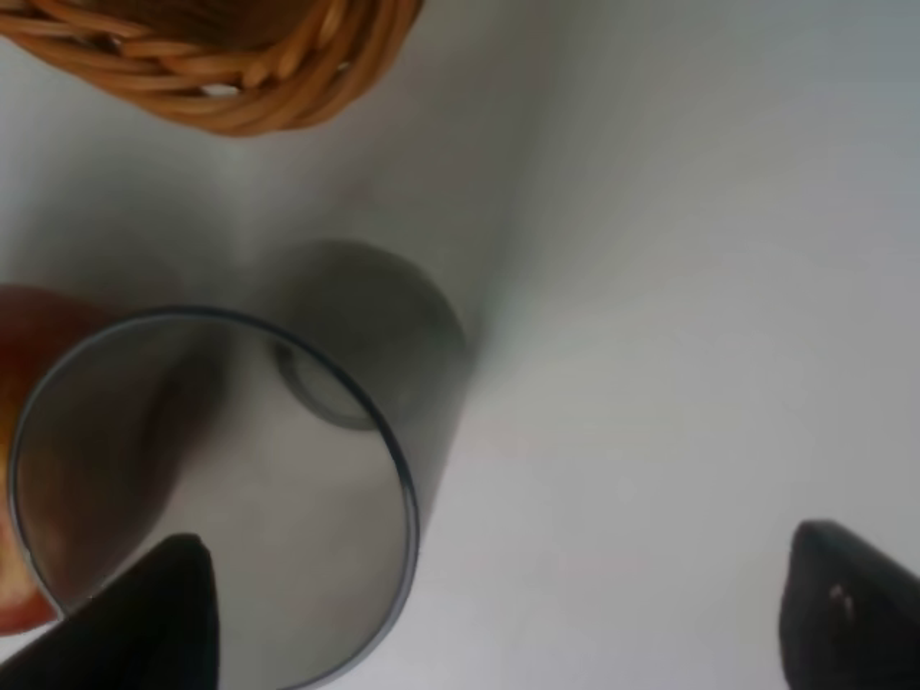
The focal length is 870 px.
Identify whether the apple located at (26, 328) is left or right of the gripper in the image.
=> Left
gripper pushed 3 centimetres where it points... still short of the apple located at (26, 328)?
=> Yep
